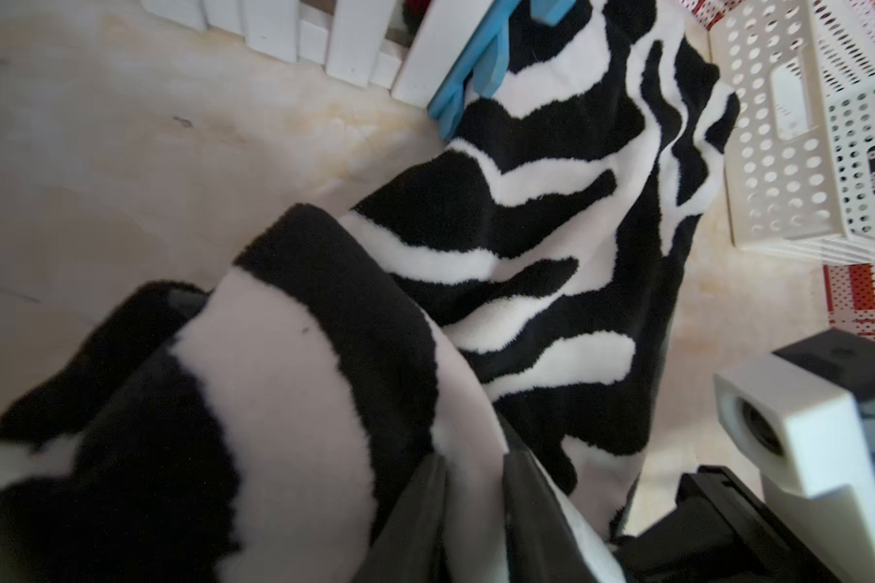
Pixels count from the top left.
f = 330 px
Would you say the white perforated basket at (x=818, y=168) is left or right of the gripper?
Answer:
right
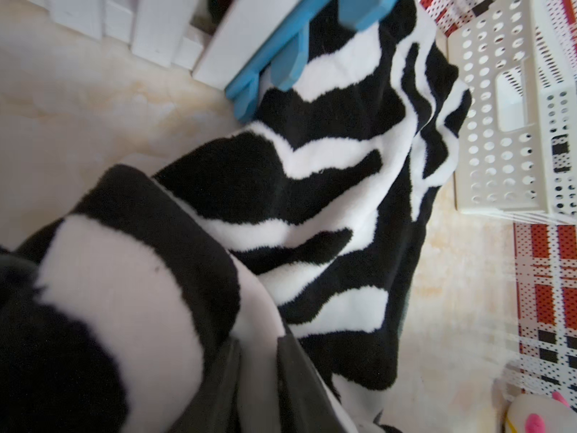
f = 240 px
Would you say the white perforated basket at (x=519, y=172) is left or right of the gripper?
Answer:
right
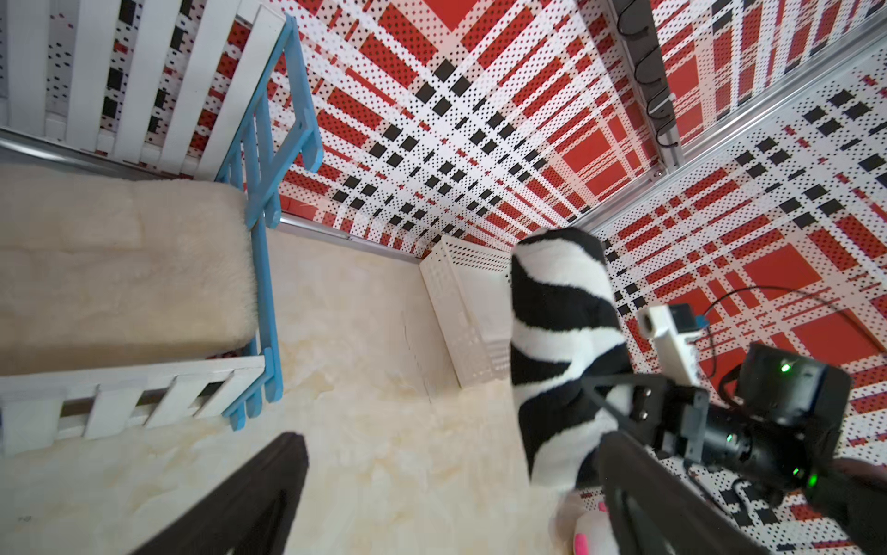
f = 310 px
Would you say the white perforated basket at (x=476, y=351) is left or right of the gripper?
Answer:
right
